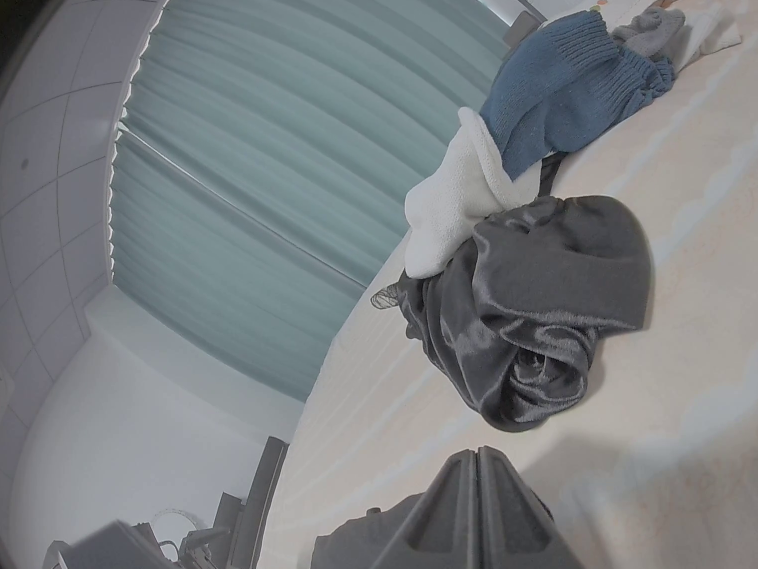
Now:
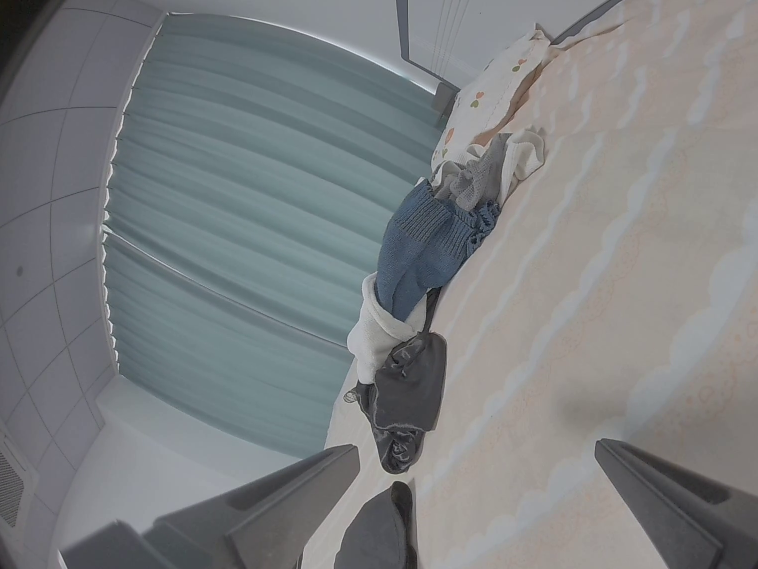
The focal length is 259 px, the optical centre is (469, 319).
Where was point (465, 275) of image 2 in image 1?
[628, 131]
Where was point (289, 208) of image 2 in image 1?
[324, 116]
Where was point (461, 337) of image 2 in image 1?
[670, 183]
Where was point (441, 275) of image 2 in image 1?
[581, 130]
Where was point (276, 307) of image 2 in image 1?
[288, 226]
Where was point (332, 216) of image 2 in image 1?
[371, 132]
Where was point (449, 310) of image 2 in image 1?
[606, 167]
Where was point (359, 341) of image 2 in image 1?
[437, 190]
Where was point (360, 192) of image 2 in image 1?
[407, 112]
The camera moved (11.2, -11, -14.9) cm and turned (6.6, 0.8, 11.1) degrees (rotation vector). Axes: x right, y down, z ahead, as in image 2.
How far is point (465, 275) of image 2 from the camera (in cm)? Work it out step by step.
In image 1: (628, 131)
Lens distortion: too large to triangulate
Depth by eye ≈ 34.7 cm
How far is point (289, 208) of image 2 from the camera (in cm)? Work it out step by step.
In image 1: (324, 116)
Lens distortion: too large to triangulate
Depth by eye ≈ 126.1 cm
